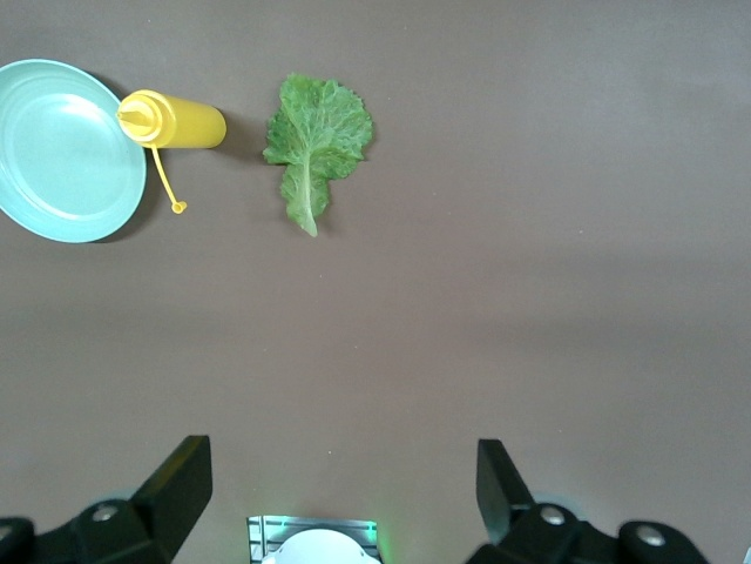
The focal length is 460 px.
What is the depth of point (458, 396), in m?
0.622
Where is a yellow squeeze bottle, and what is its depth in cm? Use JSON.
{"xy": [157, 120], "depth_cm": 38.0}
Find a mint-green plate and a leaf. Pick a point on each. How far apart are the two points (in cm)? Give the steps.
Mint-green plate: pixel (72, 169), depth ≈ 53.4 cm
Leaf: pixel (319, 134), depth ≈ 50.4 cm
Offset in the image plane ≈ 30.0 cm
Depth offset = 53.4 − 50.4 = 3.0 cm
Straight-line distance = √(offset in the image plane² + depth offset²) = √(30.0² + 3.0²) = 30.1 cm
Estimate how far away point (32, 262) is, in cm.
57.6
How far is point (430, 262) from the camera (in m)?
0.567
